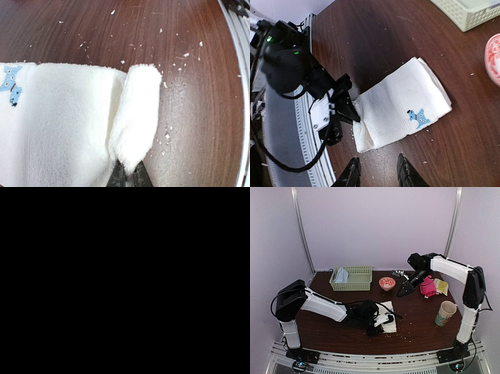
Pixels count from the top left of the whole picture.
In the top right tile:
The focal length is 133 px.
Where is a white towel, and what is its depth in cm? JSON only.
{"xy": [406, 101], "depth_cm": 26.5}
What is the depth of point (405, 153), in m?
0.253
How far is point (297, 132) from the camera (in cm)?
40.8
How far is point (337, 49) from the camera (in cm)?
40.3
